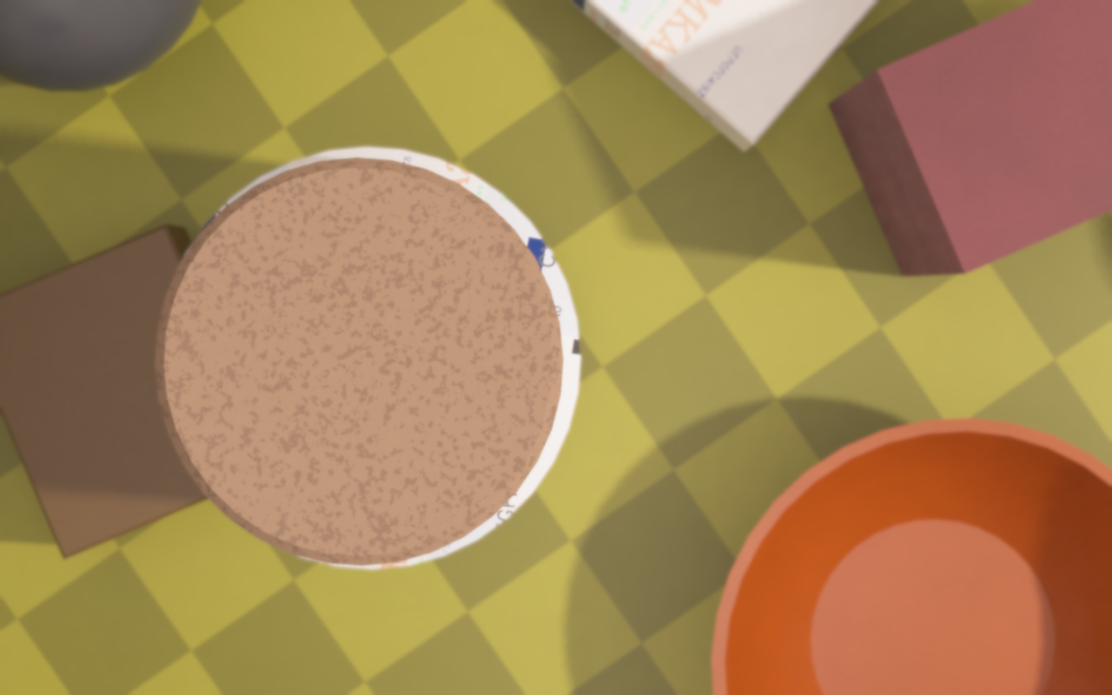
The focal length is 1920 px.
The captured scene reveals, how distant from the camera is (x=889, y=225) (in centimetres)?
45.6

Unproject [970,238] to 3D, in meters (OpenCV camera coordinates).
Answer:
(0.086, -0.023, 0.396)

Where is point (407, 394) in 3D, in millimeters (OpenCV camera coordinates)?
(-26, 8, 338)

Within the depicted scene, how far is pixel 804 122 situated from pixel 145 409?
17.2cm

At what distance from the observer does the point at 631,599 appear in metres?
0.471

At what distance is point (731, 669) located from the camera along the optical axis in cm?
44.1

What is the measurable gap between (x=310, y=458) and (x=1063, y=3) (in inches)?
7.18

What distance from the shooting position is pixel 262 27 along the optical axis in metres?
0.467

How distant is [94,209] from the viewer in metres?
0.468

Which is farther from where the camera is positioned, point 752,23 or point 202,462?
point 752,23

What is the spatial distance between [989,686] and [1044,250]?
107 mm

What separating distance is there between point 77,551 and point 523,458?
6.03 inches

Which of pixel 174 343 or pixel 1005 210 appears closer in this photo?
pixel 174 343

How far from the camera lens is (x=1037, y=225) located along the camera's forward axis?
0.396 m

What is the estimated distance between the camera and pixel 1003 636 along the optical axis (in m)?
0.467

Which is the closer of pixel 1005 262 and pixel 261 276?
pixel 261 276

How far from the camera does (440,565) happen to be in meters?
0.471
